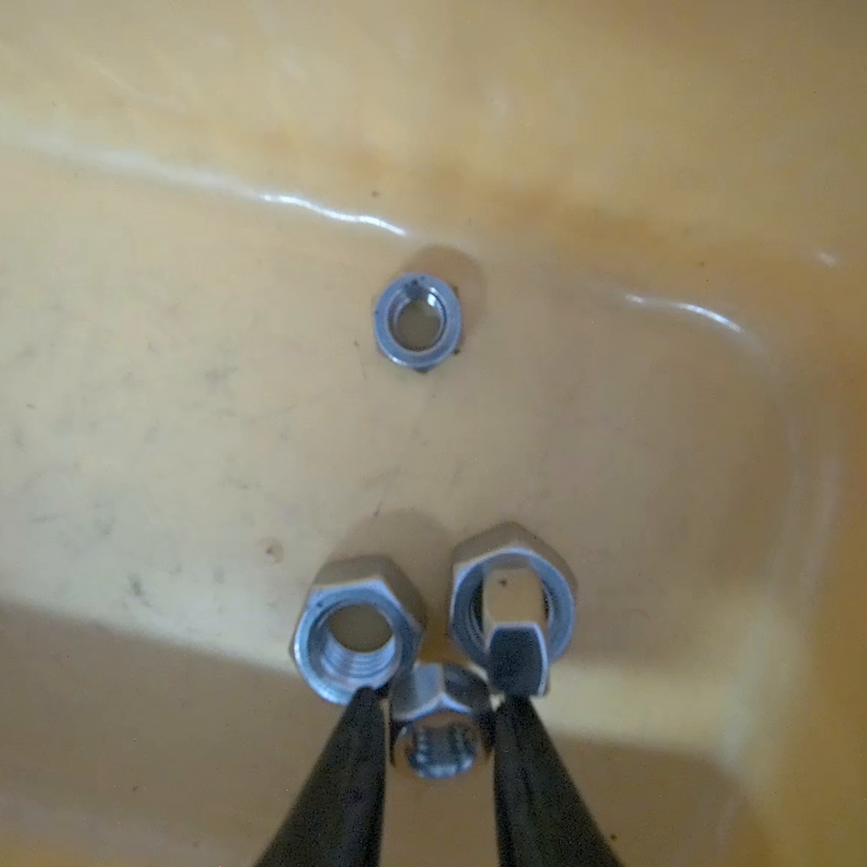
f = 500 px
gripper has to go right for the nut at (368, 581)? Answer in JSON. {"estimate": false}
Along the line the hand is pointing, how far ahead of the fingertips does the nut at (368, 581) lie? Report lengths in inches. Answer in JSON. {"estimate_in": 0.4}
